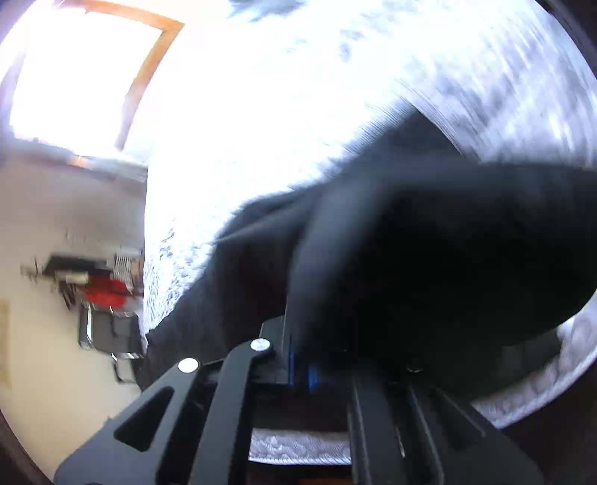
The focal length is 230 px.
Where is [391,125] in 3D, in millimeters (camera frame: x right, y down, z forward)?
(79, -104, 169)

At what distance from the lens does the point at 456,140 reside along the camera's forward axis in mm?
134

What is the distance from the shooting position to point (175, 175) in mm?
745

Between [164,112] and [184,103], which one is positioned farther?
[164,112]

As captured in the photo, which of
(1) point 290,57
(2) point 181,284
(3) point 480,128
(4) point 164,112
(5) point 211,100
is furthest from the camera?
(4) point 164,112

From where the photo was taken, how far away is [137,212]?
2053mm

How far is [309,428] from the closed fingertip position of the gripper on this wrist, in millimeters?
155

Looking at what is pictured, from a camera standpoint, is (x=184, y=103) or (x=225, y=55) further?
(x=184, y=103)

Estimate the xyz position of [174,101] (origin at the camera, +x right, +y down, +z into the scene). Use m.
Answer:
(-1.052, -1.197, 1.420)

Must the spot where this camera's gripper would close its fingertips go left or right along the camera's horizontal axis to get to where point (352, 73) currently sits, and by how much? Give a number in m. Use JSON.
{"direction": "right", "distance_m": 0.060}

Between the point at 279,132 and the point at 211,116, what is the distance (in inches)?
18.59

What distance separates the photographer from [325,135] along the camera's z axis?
22.5cm

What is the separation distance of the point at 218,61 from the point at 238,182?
1010 millimetres

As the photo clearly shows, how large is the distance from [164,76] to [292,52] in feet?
5.543

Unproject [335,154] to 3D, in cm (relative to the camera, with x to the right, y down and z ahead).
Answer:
(3.4, -8.9, 21.1)

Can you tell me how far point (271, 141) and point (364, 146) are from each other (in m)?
0.163

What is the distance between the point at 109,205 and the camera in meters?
1.785

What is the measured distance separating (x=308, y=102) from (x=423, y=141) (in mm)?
176

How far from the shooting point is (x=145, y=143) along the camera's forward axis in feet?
5.167

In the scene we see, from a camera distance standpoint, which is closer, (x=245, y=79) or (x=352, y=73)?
(x=352, y=73)

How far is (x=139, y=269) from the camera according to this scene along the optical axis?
1.996 meters

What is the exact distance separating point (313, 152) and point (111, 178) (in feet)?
7.948

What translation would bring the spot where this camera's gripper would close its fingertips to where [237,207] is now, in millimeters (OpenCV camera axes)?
(-95, -94, 202)

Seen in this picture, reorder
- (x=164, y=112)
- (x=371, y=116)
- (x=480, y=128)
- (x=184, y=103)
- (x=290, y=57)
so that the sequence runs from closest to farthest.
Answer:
(x=480, y=128) → (x=371, y=116) → (x=290, y=57) → (x=184, y=103) → (x=164, y=112)

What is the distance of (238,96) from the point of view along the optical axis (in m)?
0.476

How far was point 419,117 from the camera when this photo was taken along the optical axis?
15.1 cm

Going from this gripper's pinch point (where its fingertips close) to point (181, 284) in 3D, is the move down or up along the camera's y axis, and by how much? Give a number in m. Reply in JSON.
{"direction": "down", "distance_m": 0.049}
